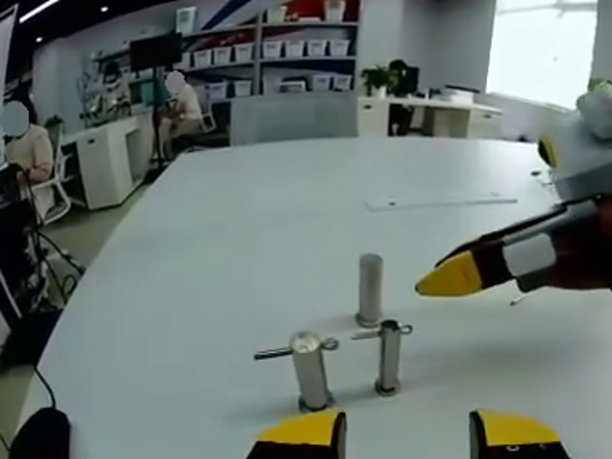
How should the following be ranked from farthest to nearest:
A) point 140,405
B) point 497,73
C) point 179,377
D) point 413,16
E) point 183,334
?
point 413,16, point 497,73, point 183,334, point 179,377, point 140,405

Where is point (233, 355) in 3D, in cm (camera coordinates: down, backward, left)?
(10.4, -27.3, 6.6)

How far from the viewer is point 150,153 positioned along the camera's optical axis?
12.018 ft

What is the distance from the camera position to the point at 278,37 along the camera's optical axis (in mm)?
4631

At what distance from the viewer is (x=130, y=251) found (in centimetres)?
46.5

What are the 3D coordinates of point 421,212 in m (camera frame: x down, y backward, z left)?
(-0.028, -0.514, -0.181)

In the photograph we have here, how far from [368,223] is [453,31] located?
525.9cm

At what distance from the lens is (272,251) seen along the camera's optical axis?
0.432 meters

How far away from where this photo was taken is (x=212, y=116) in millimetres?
4416

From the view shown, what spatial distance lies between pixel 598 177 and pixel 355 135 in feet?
3.361

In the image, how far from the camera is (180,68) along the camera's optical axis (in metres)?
4.621

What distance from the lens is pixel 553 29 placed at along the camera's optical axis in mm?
2362

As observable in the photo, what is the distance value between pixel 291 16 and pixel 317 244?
5398 mm

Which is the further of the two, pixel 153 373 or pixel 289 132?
pixel 289 132

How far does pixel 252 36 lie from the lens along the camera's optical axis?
4627mm

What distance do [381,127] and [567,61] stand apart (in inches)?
79.15

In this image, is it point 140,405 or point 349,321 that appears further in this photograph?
point 349,321

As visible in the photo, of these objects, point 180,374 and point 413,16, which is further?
point 413,16

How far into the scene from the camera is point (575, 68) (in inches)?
85.74

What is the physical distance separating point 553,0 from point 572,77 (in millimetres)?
993

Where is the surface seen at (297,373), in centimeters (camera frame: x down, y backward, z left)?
(8.9, -20.0, 0.8)

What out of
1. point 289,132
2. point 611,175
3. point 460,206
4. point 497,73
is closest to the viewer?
point 611,175

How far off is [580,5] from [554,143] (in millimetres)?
3584
